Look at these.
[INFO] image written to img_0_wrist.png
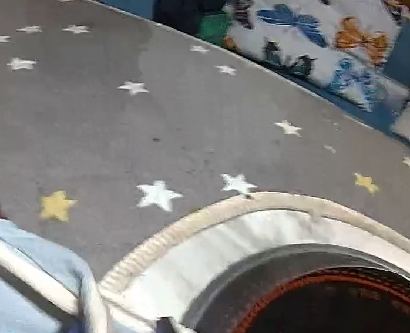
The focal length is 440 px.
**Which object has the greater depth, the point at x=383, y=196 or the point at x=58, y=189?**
The point at x=383, y=196

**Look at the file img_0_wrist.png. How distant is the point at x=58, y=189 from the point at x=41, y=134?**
60 mm

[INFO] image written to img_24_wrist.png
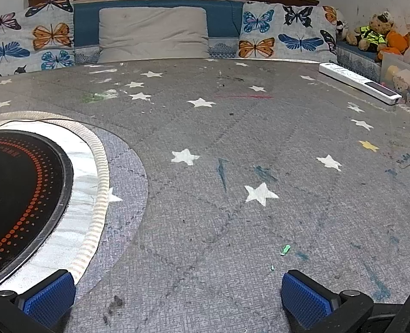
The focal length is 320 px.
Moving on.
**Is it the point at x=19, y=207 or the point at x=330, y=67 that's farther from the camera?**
The point at x=330, y=67

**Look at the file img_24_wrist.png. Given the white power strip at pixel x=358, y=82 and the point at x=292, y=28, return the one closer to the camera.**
The white power strip at pixel x=358, y=82

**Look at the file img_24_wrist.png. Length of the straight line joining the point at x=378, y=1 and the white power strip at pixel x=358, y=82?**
1651 mm

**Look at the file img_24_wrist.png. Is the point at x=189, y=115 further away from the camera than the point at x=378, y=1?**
No

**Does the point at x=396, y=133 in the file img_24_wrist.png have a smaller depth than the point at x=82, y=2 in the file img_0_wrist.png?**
Yes

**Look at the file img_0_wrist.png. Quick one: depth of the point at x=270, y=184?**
318 mm

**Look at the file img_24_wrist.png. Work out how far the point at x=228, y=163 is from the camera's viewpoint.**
253 mm

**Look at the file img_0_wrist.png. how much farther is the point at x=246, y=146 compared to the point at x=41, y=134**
66 mm

